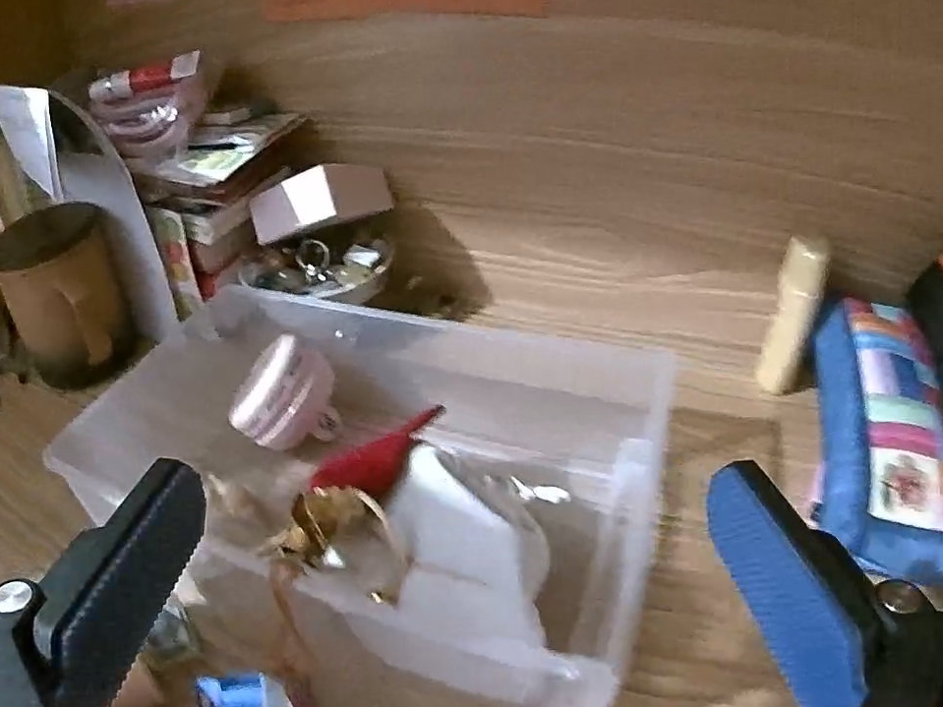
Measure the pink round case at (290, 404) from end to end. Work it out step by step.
True size ~ 5.9 cm
Endpoints: (263, 447), (323, 355)
Size in pixels = sqrt((323 - 263)**2 + (447 - 355)**2) = 110 px
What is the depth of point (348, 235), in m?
0.415
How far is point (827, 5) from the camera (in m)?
0.262
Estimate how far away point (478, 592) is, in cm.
20.3
